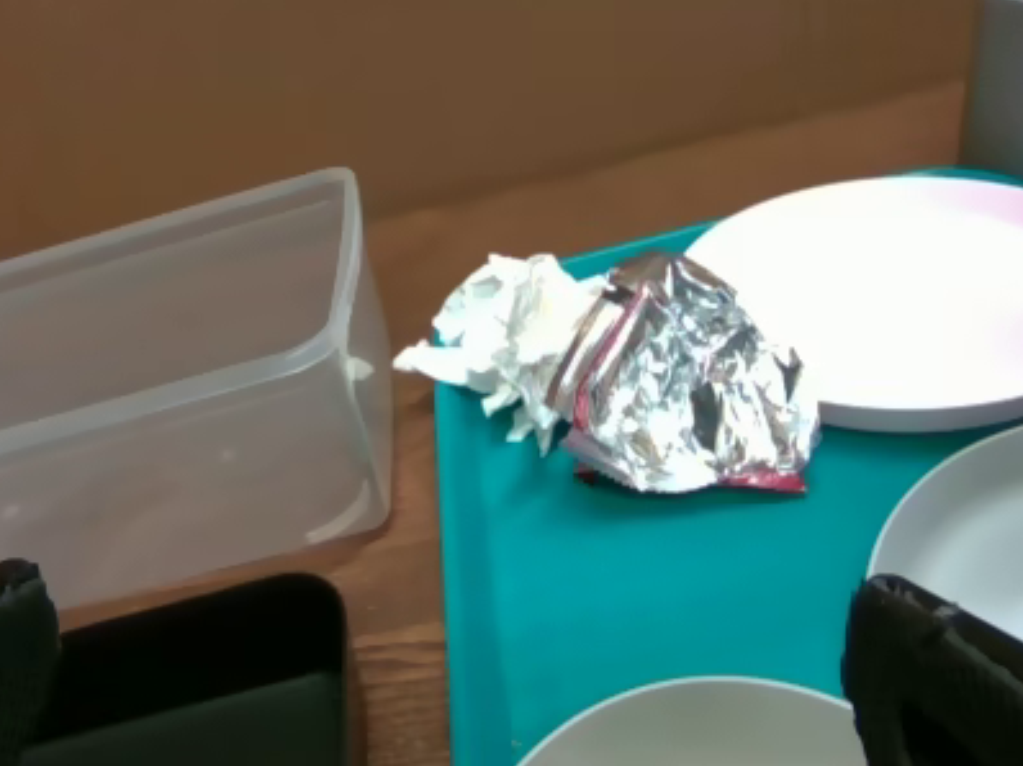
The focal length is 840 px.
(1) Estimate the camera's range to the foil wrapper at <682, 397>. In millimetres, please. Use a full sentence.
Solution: The camera sees the foil wrapper at <682, 397> at a depth of 304 mm.
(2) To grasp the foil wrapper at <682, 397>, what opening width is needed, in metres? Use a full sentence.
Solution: The estimated width of the foil wrapper at <682, 397> is 0.094 m.
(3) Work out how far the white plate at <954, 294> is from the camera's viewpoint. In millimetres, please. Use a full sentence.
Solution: The depth of the white plate at <954, 294> is 367 mm.
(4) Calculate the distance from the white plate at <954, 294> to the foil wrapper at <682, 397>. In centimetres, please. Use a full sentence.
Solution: From the white plate at <954, 294> to the foil wrapper at <682, 397> it is 15.7 cm.
